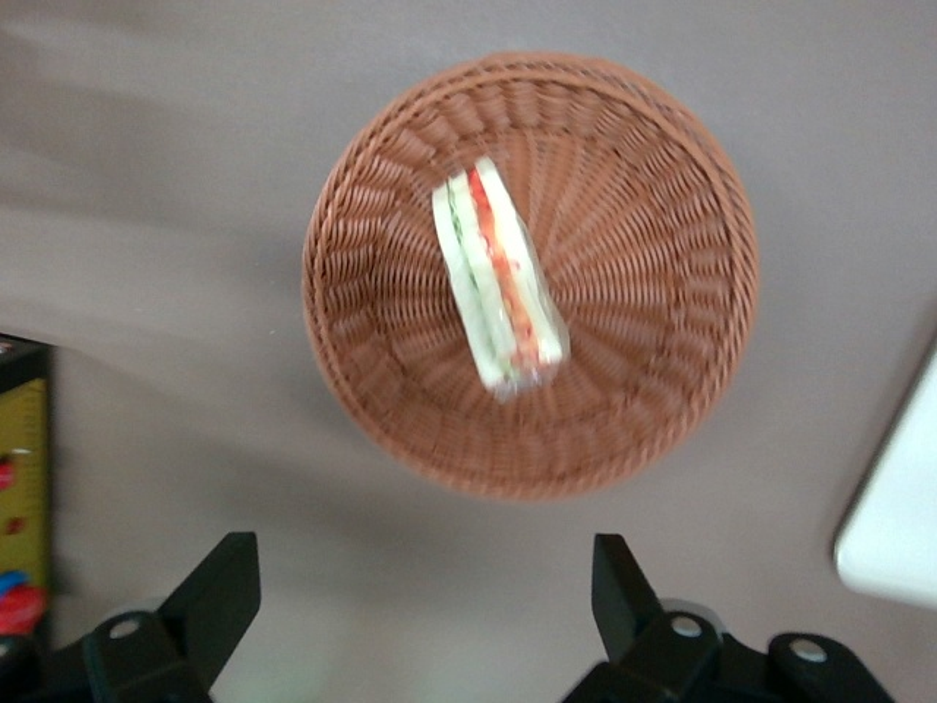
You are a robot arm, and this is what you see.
Input: Compared with panning right, does panning the camera left carry more or less chance of the round brown basket at [666, 191] blocking the middle of the view?
Options: less | more
Output: less
Input: If the round brown basket at [666, 191] is the target, which direction of camera turn would worsen the aim, right or left?
Options: left | right
Output: left
